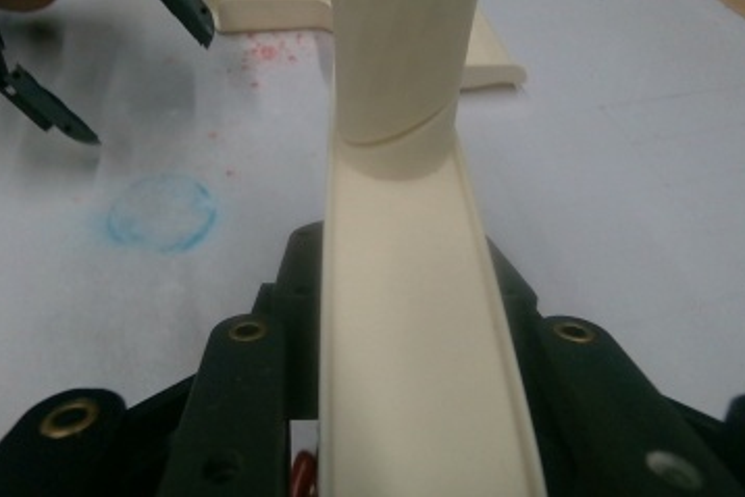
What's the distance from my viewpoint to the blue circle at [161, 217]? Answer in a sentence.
The blue circle at [161, 217] lies at roughly 7.9in from the camera.
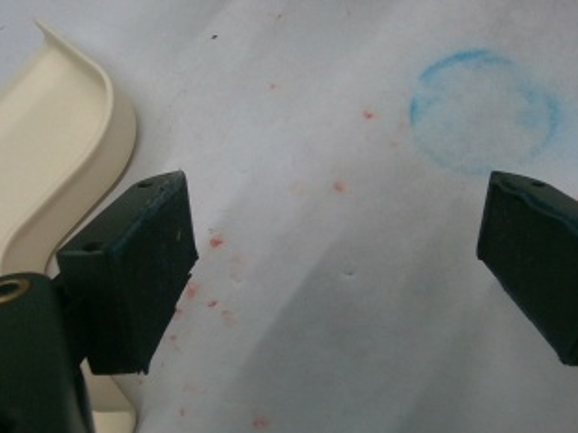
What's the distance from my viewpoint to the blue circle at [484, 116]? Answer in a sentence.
The blue circle at [484, 116] lies at roughly 5.1in from the camera.
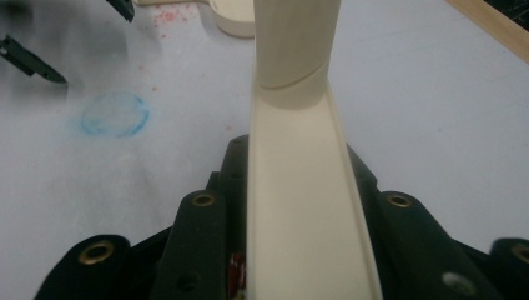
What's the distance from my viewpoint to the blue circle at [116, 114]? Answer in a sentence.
The blue circle at [116, 114] lies at roughly 8.0in from the camera.
